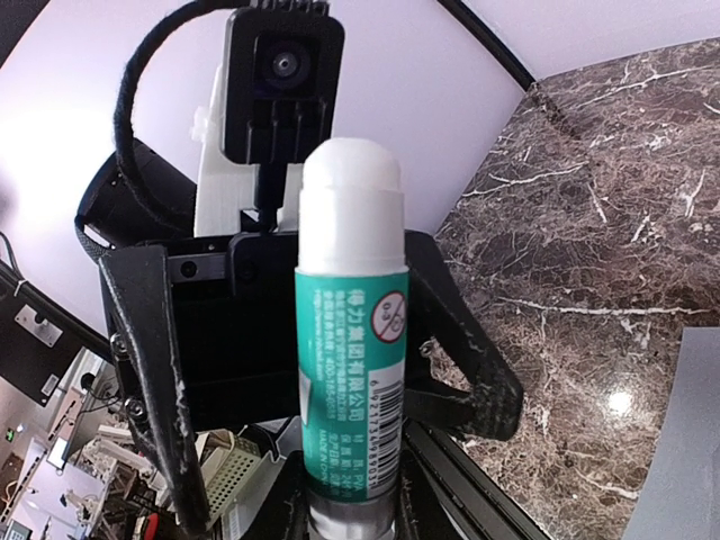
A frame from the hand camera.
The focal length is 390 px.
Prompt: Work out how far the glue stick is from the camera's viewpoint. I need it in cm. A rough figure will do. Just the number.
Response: 7

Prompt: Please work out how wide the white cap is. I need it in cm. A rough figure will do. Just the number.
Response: 2

